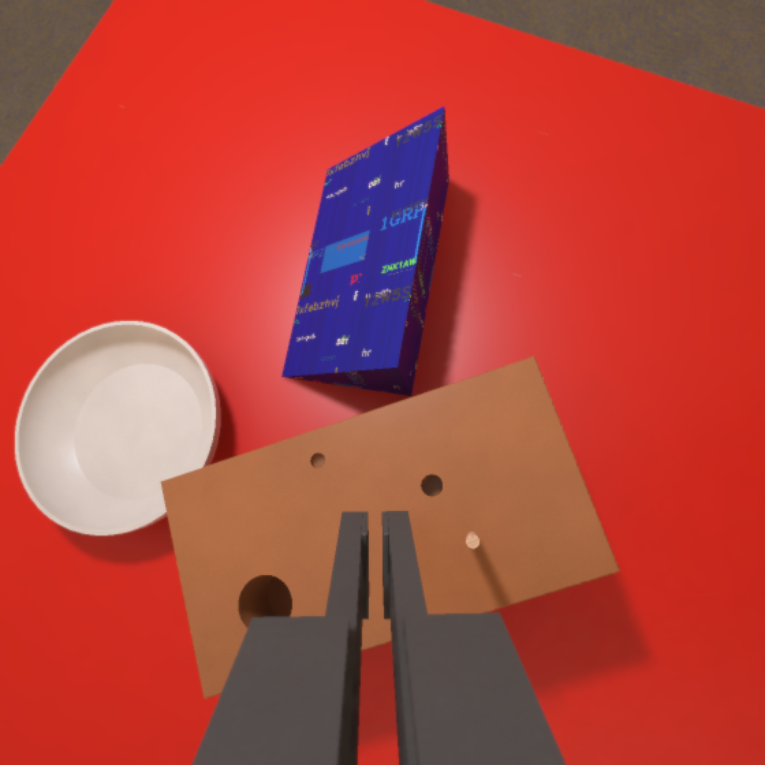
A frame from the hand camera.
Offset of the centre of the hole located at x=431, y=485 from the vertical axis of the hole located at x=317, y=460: 4.7 centimeters
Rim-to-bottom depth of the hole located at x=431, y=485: 1.1 centimeters
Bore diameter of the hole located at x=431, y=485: 0.9 centimeters
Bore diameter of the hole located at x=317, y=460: 0.6 centimeters
